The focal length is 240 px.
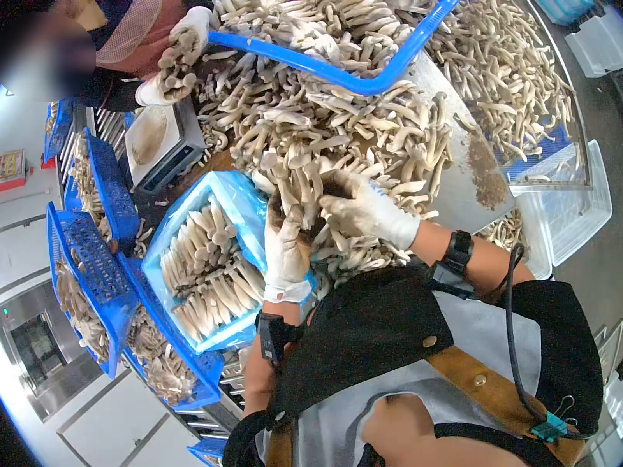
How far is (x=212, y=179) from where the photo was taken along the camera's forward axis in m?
0.44

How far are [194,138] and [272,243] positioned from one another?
16.49 inches

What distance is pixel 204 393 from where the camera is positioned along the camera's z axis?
1.970 feet

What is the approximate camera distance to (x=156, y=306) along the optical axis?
563mm

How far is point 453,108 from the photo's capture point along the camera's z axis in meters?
0.42

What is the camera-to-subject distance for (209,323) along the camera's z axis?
20.86 inches

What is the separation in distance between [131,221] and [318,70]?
81.9cm

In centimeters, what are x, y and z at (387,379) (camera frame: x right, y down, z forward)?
(7.2, 14.4, 19.7)

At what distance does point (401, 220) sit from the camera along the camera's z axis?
0.980 ft

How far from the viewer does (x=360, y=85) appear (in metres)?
0.32

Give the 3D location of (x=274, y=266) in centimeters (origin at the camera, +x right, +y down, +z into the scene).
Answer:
(-5.5, 4.8, 34.8)

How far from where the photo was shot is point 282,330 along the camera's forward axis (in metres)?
0.32

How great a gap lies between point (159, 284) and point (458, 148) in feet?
2.72

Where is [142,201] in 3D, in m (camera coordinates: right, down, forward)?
(-0.608, -0.120, 0.698)

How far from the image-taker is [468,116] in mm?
413
